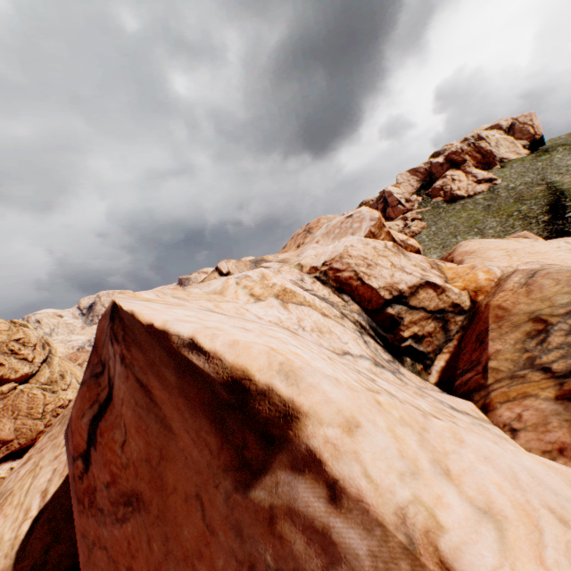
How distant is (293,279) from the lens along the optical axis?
15.4m

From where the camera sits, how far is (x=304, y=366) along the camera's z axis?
3.48m

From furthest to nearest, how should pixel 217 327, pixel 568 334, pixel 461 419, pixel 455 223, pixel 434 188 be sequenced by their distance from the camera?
pixel 434 188
pixel 455 223
pixel 568 334
pixel 461 419
pixel 217 327

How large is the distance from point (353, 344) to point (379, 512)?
8.75 m

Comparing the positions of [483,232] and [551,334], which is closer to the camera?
[551,334]

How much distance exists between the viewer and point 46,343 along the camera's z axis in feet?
184

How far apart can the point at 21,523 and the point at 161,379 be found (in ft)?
31.0

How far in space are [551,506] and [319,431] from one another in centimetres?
240

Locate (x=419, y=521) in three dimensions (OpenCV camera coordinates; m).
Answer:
(1.14, 2.01, 2.43)

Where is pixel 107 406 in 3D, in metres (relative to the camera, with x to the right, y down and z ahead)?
(-3.24, 2.20, 5.20)

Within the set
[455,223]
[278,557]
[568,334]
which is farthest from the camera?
[455,223]

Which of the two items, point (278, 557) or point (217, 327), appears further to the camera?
point (217, 327)

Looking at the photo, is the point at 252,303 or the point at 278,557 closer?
the point at 278,557

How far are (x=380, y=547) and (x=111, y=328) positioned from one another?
494 cm

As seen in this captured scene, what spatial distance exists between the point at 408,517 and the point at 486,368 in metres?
11.2

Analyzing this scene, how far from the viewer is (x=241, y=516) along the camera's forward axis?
9.99ft

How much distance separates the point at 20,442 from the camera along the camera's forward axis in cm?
4466

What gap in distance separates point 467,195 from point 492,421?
257ft

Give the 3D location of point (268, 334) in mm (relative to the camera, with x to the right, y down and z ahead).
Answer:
(-300, 885, 5195)

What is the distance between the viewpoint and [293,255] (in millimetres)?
24156

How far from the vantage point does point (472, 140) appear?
7612 centimetres

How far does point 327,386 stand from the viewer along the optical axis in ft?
10.9

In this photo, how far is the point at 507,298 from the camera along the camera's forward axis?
13.1 meters
